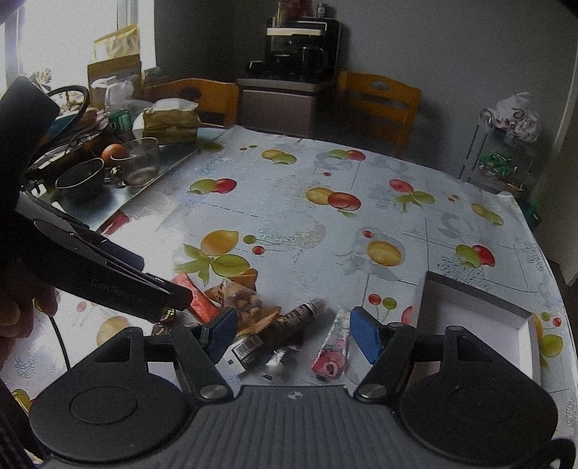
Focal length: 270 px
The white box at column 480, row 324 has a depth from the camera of 11.6 inches.
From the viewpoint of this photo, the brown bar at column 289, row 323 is 11.1 inches away.
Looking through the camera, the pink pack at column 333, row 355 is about 10.6 inches away.
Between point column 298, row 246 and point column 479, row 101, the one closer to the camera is point column 298, row 246.
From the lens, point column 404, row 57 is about 41.6 inches away.
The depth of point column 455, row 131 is 47.0 inches.
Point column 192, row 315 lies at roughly 11.7 inches from the camera.
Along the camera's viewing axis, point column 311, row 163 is 23.2 inches out.
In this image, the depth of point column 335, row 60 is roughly 45.1 inches.
